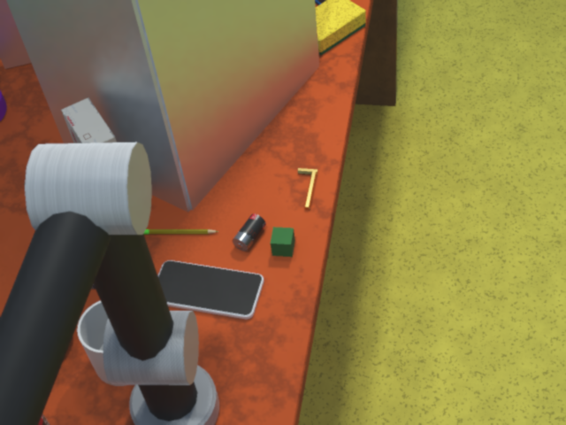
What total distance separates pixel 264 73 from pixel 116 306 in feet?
1.87

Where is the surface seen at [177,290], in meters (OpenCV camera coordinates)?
(-0.144, 0.106, 1.208)

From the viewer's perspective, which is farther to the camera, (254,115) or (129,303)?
(254,115)

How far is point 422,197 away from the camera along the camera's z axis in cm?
214.3

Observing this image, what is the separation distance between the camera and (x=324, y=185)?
131.5 centimetres

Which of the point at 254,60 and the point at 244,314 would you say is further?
the point at 254,60

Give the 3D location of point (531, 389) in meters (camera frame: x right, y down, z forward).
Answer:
(0.503, 0.358, 1.800)

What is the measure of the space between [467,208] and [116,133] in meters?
1.09

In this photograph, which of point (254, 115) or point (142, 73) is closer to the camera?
point (142, 73)

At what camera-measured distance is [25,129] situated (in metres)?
1.45

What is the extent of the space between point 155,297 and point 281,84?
596mm

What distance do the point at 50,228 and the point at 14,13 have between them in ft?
1.79

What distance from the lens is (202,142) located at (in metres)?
1.26

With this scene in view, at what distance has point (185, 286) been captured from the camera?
3.974ft

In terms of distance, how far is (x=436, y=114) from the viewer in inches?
91.18

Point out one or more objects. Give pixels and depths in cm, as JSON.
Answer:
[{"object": "sponge", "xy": [337, 22], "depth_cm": 149.7}, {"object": "battery", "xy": [248, 232], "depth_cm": 124.0}]

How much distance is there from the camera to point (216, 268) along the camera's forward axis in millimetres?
1226

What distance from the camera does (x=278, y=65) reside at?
1359mm
